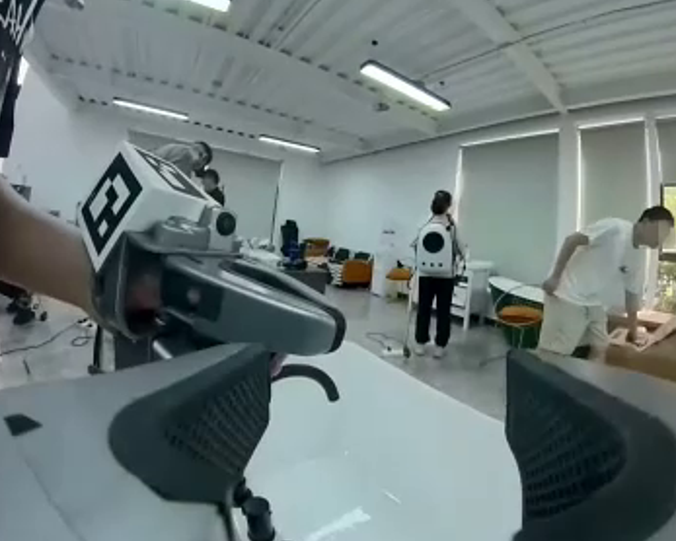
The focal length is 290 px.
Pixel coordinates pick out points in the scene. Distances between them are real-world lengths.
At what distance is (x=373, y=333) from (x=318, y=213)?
10.277 ft

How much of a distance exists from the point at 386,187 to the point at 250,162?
2762 millimetres

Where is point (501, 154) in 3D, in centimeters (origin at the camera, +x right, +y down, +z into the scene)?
(232.9, -161.1, 356.7)

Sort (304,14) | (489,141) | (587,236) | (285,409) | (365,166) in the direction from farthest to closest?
1. (365,166)
2. (489,141)
3. (304,14)
4. (587,236)
5. (285,409)

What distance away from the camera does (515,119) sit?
10.773ft

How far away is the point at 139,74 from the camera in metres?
3.615

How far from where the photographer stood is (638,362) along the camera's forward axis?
144.0 centimetres

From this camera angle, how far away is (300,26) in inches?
90.88

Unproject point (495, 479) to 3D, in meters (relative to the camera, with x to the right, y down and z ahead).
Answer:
(0.367, 0.543, 0.617)

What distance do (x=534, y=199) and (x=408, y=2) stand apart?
2839 millimetres

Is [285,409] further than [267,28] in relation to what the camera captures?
No

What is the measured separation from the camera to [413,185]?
4.796m

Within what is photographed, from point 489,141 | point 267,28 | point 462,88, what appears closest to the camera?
point 267,28

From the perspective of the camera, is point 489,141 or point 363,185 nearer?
point 489,141

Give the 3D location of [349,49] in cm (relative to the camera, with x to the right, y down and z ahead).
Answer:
(6.2, -236.7, 262.8)

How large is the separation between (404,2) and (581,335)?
2.877 meters

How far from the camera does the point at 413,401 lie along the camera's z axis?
996 millimetres

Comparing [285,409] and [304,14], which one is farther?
[304,14]

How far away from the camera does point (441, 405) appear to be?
953 millimetres

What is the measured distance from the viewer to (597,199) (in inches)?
100.76

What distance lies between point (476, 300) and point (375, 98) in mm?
3149

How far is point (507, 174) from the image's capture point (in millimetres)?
3521

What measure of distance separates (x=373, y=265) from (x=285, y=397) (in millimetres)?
4803
